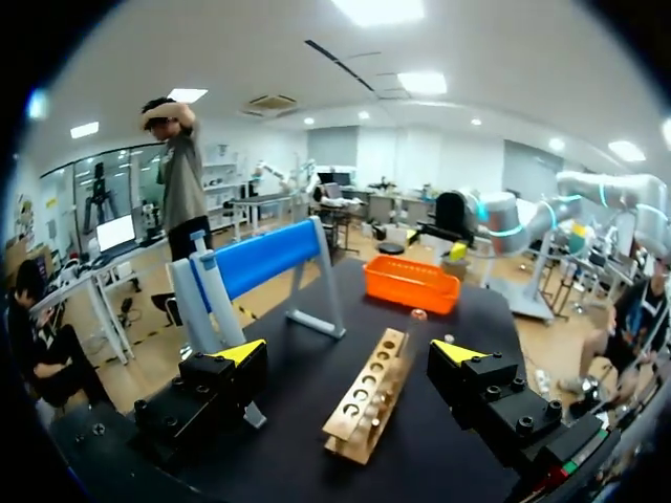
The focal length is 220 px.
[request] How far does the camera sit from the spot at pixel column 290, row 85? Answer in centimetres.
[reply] 253.9 centimetres
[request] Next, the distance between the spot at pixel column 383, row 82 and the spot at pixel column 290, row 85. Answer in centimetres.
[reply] 139.6 centimetres
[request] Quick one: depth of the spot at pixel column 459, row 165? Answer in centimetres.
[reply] 424.7 centimetres
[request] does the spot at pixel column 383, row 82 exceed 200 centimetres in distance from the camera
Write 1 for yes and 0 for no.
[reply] 1
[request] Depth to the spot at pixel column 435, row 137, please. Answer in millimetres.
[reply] 4226 millimetres
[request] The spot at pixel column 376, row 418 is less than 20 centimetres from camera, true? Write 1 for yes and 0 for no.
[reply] 0
